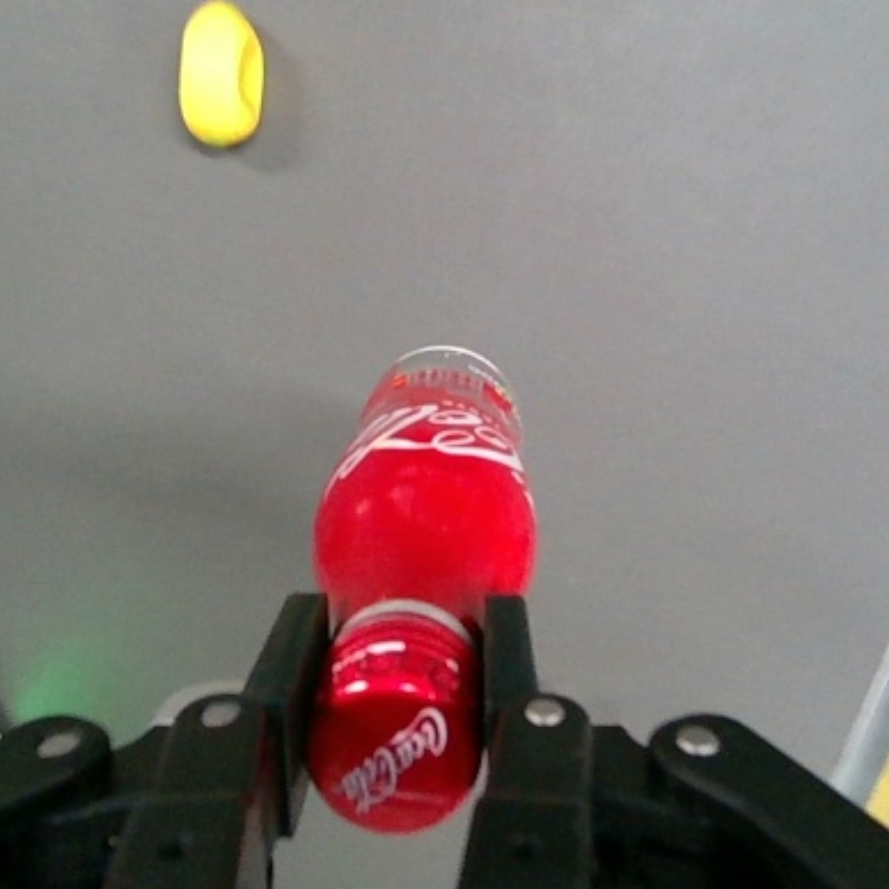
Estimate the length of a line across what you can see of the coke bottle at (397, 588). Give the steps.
Actual span ≈ 3.9 cm
Edge pixels: (320, 586), (521, 592)
Span in the image = sqrt((521 - 320)^2 + (592 - 586)^2) = 201 px
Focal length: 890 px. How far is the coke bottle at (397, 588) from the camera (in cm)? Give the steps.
Distance from the camera = focal length * actual span / span in the image = 890 * 3.9 / 201 = 17.3 cm
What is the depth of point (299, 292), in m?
0.600
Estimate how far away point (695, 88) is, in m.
0.578
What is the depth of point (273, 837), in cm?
11.8
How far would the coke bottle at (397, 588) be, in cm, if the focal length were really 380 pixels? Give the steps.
Distance from the camera = focal length * actual span / span in the image = 380 * 3.9 / 201 = 7.4 cm
